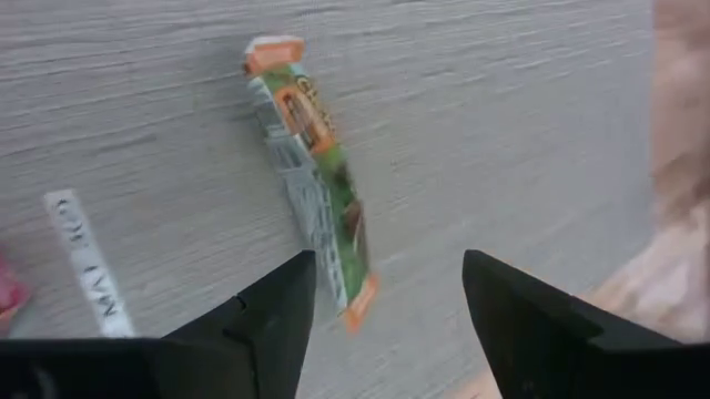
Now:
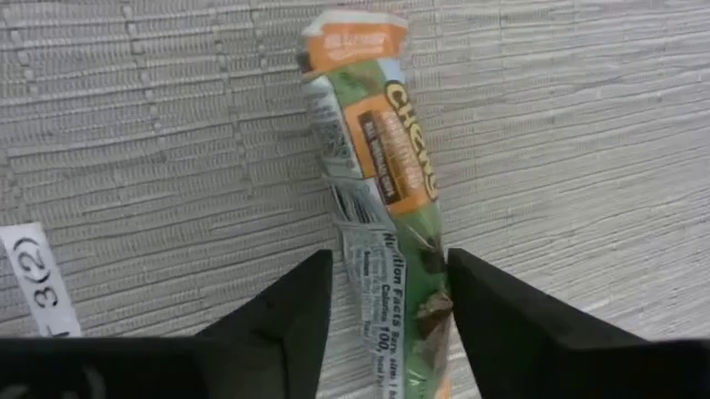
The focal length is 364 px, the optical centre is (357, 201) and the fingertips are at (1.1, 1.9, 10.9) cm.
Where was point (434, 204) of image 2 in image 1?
[339, 146]
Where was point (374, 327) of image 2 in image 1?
[316, 235]
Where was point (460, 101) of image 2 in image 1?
[347, 89]
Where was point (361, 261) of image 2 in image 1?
[300, 194]
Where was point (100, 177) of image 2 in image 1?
[112, 155]
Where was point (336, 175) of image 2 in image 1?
[275, 136]
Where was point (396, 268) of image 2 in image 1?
[323, 192]
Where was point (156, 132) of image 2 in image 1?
[147, 122]
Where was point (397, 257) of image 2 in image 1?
[323, 185]
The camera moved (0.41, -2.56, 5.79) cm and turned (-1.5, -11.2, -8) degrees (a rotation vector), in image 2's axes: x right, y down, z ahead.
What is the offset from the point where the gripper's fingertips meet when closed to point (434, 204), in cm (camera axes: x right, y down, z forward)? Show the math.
Match in image 1: (339, 146)
Lens distortion: small
Corrected for the turn = (339, 146) rotated by (1.5, 11.2, 8) degrees = (419, 139)
Shift in y = 139 - 204 = -65 px
Pixels from centre = 139 - 201 = -62 px
Depth = (focal length × move down - pixels from centre × move ahead) / shift = (364 × (-2.56) - (-62) × 5.79) / (-65) = (-931.84 - (-358.98)) / (-65) = -572.86 / (-65) = 8.8 cm
Right of the camera = (x - centre x) × depth / focal length = (434 - 357) × 8.8 / 364 = 1.9 cm
Down from the camera = (y - centre y) × depth / focal length = (204 - 201) × 8.8 / 364 = 0.1 cm
From the fingertips = (right, down, depth) - fingertips = (1.9, 0.1, 8.8) - (1.1, 1.9, 10.9) = (0.8, -1.8, -2.1) cm
Is that point where the fingertips would close? no
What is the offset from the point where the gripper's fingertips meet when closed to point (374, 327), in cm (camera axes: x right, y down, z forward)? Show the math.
Match in image 1: (316, 235)
Lens distortion: small
Corrected for the turn = (316, 235) rotated by (1.5, 11.2, 8) degrees = (384, 224)
Shift in y = 224 - 327 = -103 px
Pixels from centre = 224 - 201 = 23 px
Depth = (focal length × move down - pixels from centre × move ahead) / shift = (364 × (-2.56) - 23 × 5.79) / (-103) = (-931.84 - 133.17) / (-103) = -1065.01 / (-103) = 10.3 cm
Right of the camera = (x - centre x) × depth / focal length = (374 - 357) × 10.3 / 364 = 0.5 cm
Down from the camera = (y - centre y) × depth / focal length = (327 - 201) × 10.3 / 364 = 3.6 cm
From the fingertips = (right, down, depth) - fingertips = (0.5, 3.6, 10.3) - (1.1, 1.9, 10.9) = (-0.6, 1.7, -0.6) cm
Is that point where the fingertips would close? maybe
